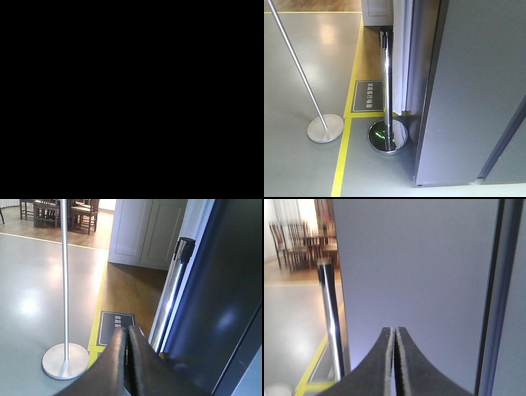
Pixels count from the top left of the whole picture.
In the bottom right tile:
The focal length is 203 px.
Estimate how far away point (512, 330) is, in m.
0.570
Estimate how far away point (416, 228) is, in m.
0.485
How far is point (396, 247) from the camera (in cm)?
49.8
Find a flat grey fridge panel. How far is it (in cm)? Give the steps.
Position in the image: (419, 268)
Opposite edges: (344, 295), (485, 295)
Apparent size = 485 - 344 = 141 px
Physical size ≈ 37.4 cm
Distance from the camera = focal length · physical size / apparent size = 203 · 37.4 / 141 = 53.8 cm
